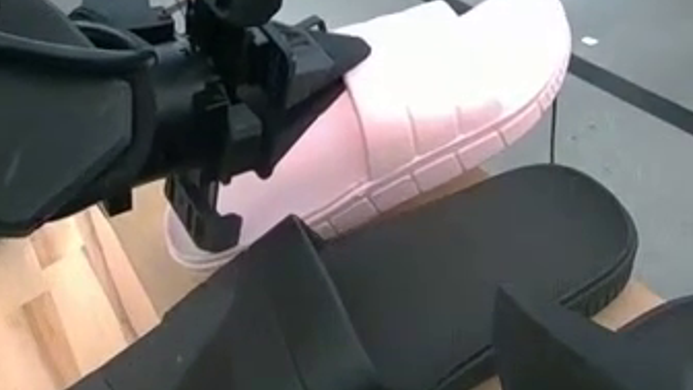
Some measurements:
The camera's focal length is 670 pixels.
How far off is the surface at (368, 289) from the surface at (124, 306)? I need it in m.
0.35 meters.
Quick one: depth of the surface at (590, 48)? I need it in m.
1.99 meters.
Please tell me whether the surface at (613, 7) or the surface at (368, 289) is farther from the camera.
The surface at (613, 7).
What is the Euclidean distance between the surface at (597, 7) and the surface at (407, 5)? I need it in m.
0.63 meters.
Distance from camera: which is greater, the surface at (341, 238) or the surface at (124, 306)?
The surface at (124, 306).
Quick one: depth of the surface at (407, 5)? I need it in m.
2.38 meters.
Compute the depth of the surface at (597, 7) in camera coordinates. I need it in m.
2.12 meters.
